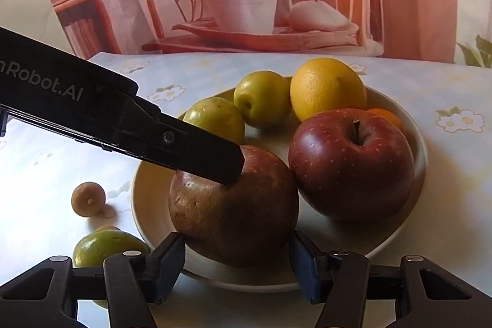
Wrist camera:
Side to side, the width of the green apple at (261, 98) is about 4.3 centimeters.
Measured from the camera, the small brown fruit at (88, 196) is 23.4 centimeters away.
